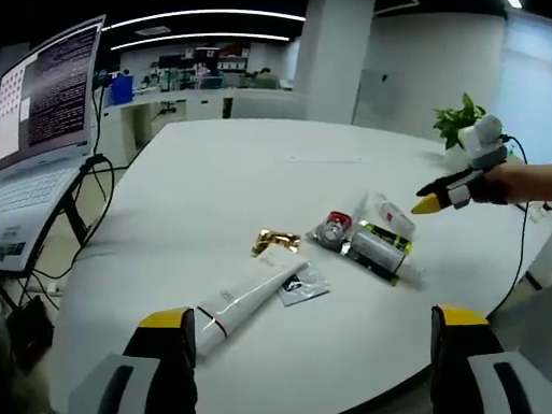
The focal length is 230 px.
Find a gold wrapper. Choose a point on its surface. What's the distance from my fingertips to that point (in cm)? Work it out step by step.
Where the fingertips would meet: at (301, 301), depth ≈ 12.4 cm
Gold wrapper: at (276, 240), depth ≈ 34.7 cm
Ahead = object depth − fingertip depth = 34.7 − 12.4 = 22.3 cm
Right of the fingertips ≈ -4.4 cm
Down from the fingertips ≈ -0.9 cm
Distance = √(ahead² + right² + down²) = √(22.3² + (-4.4)² + (-0.9)²) = 22.7 cm
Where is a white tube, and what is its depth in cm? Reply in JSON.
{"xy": [245, 299], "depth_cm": 22.4}
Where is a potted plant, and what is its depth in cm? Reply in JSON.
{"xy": [460, 119], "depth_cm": 83.3}
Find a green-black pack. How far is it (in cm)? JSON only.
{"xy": [376, 245], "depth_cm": 32.0}
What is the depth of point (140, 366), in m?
0.14
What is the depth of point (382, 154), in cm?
85.4
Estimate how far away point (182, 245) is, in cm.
30.2
